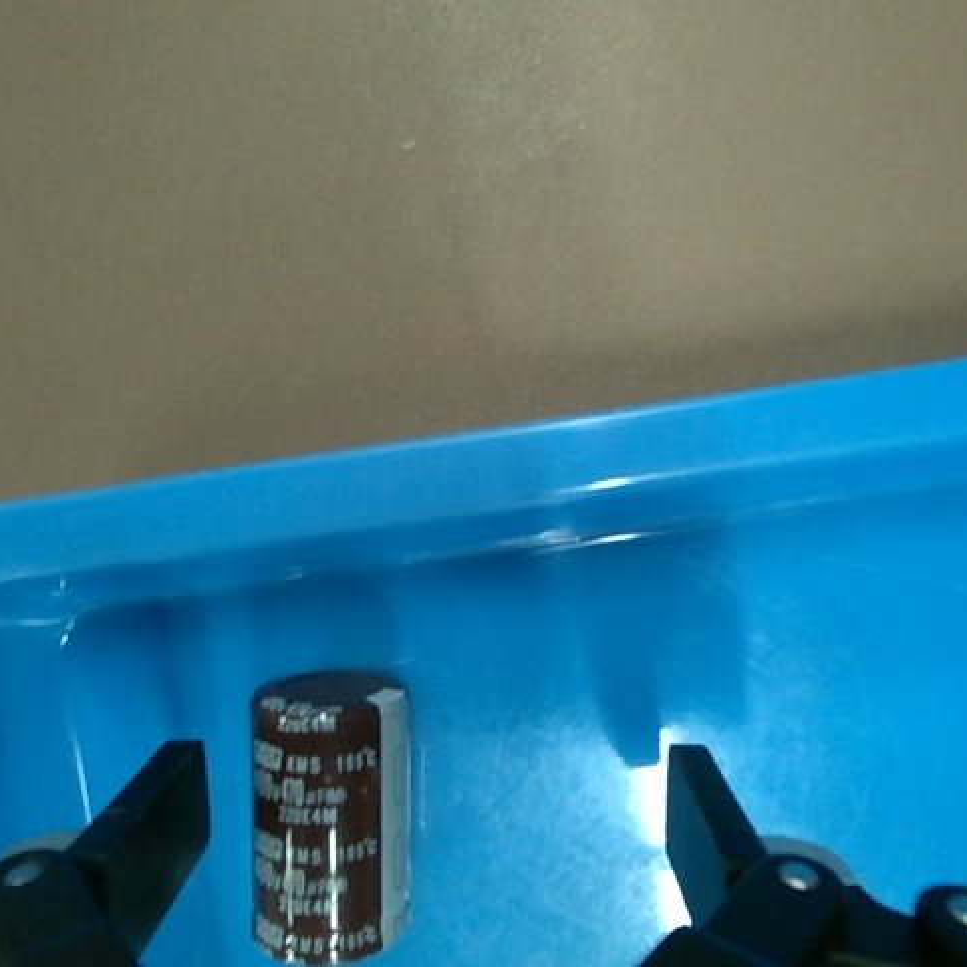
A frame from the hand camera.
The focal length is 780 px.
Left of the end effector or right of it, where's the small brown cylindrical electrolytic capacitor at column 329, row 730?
Left for the small brown cylindrical electrolytic capacitor at column 329, row 730.
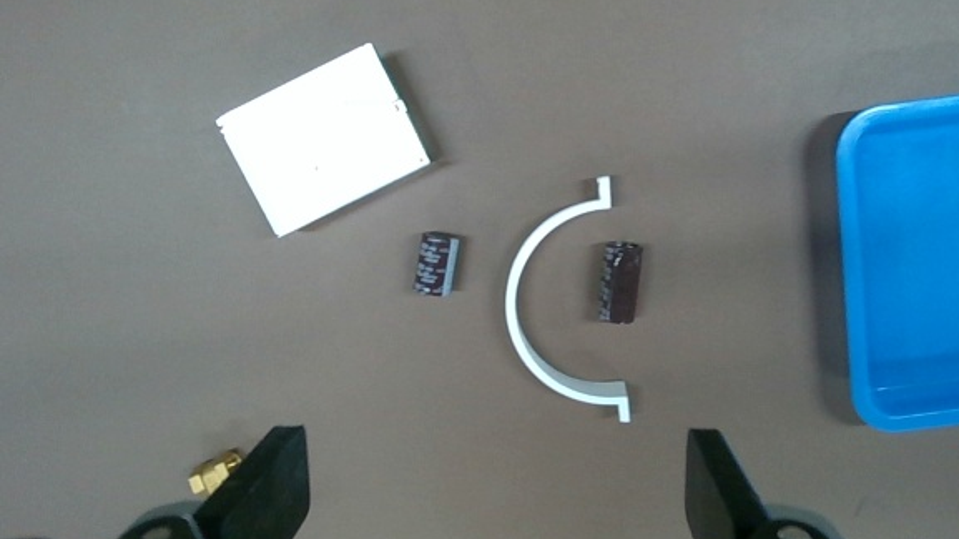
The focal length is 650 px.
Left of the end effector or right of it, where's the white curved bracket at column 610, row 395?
Right for the white curved bracket at column 610, row 395.
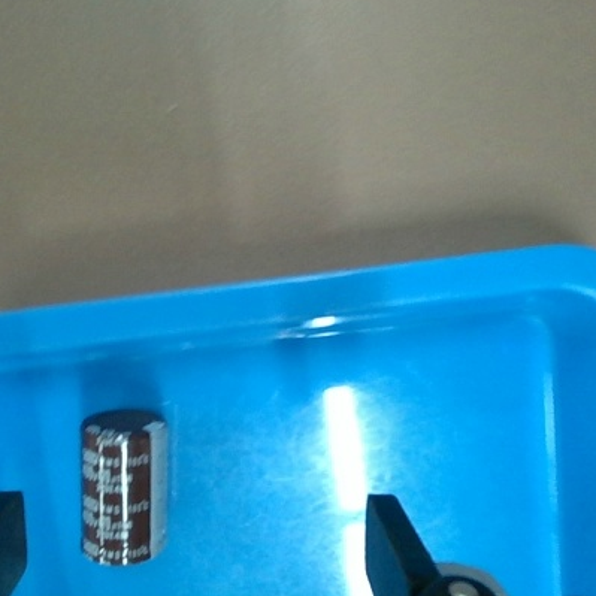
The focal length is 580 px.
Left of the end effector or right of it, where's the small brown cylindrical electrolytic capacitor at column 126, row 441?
Left for the small brown cylindrical electrolytic capacitor at column 126, row 441.
